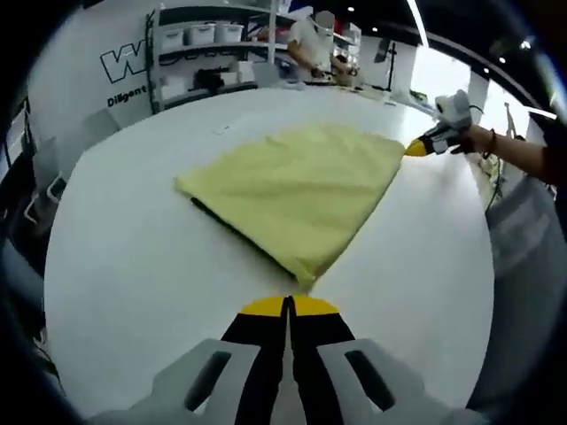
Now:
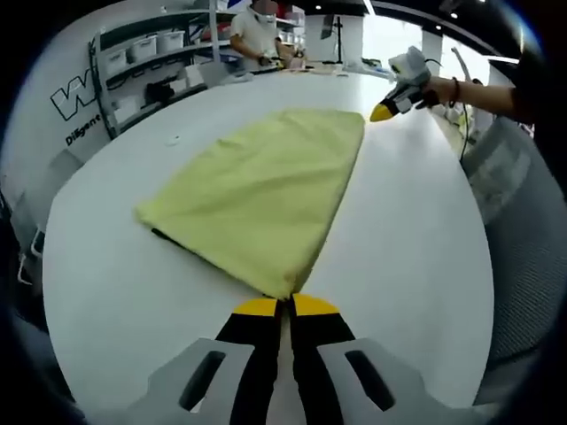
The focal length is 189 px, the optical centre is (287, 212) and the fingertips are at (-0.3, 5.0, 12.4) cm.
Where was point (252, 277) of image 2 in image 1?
[281, 260]
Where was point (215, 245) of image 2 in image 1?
[250, 225]
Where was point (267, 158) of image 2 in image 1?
[308, 163]
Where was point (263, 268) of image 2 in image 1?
[291, 255]
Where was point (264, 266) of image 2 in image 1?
[292, 253]
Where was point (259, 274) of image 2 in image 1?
[287, 259]
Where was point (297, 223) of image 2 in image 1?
[325, 226]
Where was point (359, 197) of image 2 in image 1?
[385, 218]
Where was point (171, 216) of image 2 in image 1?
[211, 192]
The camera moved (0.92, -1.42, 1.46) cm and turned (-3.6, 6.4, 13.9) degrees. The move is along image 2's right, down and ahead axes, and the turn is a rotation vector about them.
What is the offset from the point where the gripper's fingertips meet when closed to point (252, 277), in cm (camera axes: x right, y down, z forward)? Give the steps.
In image 1: (281, 260)
Lens distortion: too large to triangulate
Depth by eye ≈ 13.0 cm
Right of the camera ≈ -2.5 cm
Down from the camera ≈ 4.8 cm
From the fingertips = (right, down, depth) - fingertips = (-2.5, 4.8, 13.0) - (-0.3, 5.0, 12.4) = (-2.2, -0.2, 0.6) cm
If I closed now, would that point be between the fingertips? maybe
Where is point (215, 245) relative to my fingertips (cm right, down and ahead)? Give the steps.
In image 1: (250, 225)
Lens distortion: small
With the camera's turn undone = (250, 225) rotated by (3.6, -6.4, -13.9) degrees = (231, 225)
Disparity in y = 225 - 245 = -20 px
Pixels from centre = 225 - 212 = 13 px
Depth = (focal length × move down - pixels from centre × move ahead) / disparity = (189 × (-1.42) - 13 × 1.46) / (-20) = (-268.38 - 18.98) / (-20) = -287.36 / (-20) = 14.4 cm
Right of the camera ≈ -5.8 cm
Down from the camera ≈ 2.7 cm
From the fingertips = (right, down, depth) - fingertips = (-5.8, 2.7, 14.4) - (-0.3, 5.0, 12.4) = (-5.5, -2.3, 2.0) cm
If I closed now, would that point be between the fingertips? no
